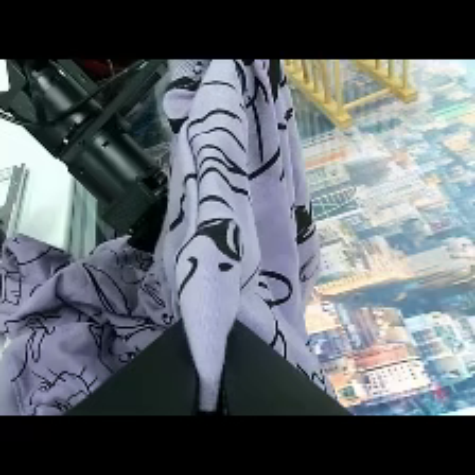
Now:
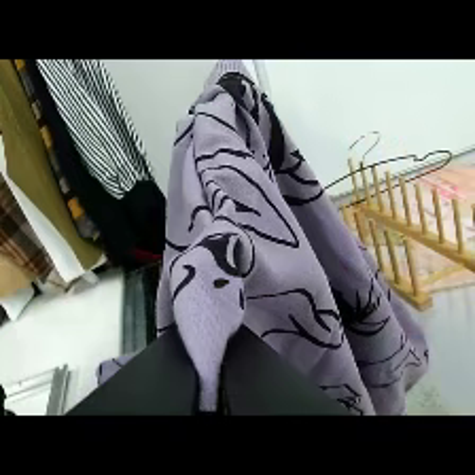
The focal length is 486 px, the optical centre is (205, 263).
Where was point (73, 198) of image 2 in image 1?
out of view
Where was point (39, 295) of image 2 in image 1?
out of view
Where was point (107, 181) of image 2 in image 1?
out of view
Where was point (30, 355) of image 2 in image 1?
out of view
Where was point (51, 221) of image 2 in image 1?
out of view
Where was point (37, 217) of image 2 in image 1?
out of view
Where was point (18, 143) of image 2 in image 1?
out of view
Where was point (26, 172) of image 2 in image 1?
out of view
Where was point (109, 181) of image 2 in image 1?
out of view
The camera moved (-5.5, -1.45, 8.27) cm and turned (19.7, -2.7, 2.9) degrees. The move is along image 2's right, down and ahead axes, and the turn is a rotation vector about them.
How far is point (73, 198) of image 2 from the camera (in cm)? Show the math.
In image 1: out of view, so can't triangulate
Depth by eye ≈ 83.3 cm
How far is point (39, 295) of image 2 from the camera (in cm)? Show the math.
In image 1: out of view, so can't triangulate
Depth by eye ≈ 103.0 cm
